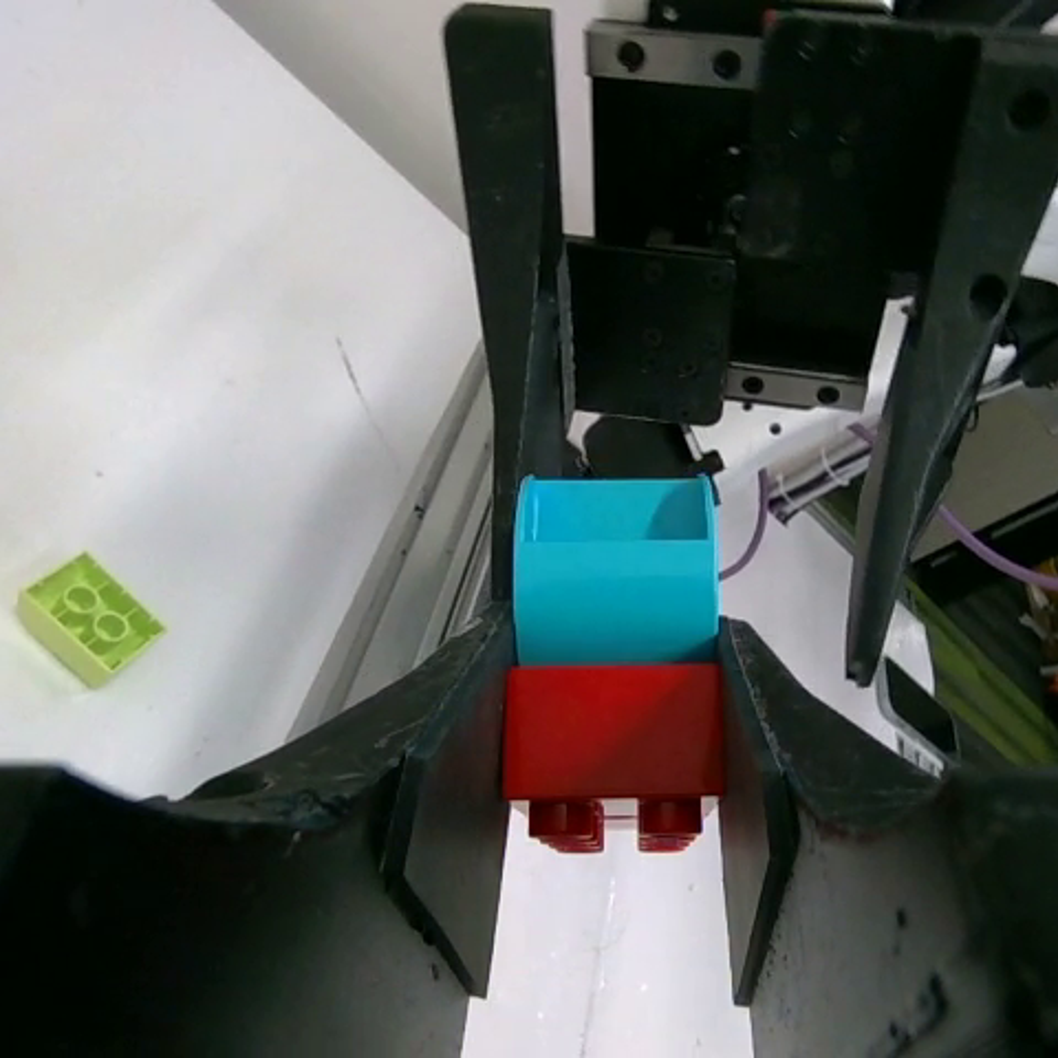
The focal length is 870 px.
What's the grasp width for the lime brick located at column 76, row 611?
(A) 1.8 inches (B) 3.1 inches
A
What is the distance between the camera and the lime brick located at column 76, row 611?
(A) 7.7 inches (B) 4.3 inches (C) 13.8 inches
C
